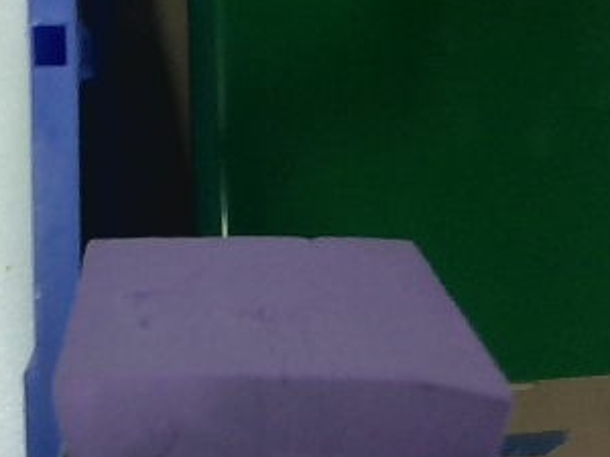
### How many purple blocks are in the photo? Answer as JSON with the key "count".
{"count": 1}

### what's the real distance the spot at pixel [531, 397] to the spot at pixel [222, 104]
I need it in centimetres. Digits only.
19.2

### Kindly provide the distance between the spot at pixel [566, 330] and the purple block at [279, 399]. I need it in centimetres. Digits only.
21.8

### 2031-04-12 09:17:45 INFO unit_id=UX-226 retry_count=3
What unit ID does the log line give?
The log line gives the unit ID as UX-226.

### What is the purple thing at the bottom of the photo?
A block

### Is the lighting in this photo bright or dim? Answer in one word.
Dim

